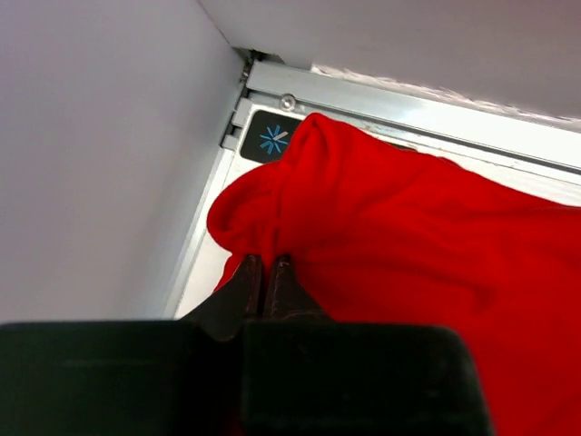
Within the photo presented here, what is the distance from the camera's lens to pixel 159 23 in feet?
0.604

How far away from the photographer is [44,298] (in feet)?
0.584

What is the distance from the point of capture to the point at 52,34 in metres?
0.140

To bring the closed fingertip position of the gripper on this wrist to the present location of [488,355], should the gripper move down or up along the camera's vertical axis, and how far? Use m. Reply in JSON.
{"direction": "down", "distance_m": 0.043}

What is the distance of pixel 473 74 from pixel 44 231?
0.225 m

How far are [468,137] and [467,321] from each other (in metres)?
0.105

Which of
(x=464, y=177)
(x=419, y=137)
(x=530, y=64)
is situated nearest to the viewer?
(x=530, y=64)

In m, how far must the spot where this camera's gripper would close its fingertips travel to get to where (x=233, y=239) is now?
0.024

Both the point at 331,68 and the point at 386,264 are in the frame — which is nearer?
the point at 386,264

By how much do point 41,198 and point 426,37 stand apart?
19.2cm

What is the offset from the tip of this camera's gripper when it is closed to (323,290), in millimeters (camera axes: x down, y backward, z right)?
(15, -14, 24)

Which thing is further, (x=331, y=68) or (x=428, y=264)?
(x=331, y=68)

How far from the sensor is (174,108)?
0.216 metres

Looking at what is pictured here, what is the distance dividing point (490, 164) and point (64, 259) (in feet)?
0.773

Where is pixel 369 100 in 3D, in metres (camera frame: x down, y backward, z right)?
(-0.075, -0.221, 0.053)

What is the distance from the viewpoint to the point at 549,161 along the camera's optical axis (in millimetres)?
191

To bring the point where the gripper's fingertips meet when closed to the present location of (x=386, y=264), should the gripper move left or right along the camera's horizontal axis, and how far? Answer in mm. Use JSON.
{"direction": "right", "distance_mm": 54}

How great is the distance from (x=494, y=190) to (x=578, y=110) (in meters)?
0.057

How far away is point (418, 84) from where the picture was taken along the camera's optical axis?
211 mm

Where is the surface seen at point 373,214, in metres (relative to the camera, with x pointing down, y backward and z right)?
(-0.003, -0.173, 0.044)

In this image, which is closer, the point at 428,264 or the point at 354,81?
the point at 428,264

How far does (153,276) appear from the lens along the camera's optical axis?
24.3 centimetres

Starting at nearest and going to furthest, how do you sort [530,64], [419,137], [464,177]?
[530,64] < [464,177] < [419,137]

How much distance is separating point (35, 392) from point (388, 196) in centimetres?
16.5

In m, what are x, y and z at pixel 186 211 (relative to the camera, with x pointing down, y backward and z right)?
(-0.007, -0.248, -0.068)

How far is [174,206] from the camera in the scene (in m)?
0.243

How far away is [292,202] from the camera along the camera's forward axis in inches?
6.39
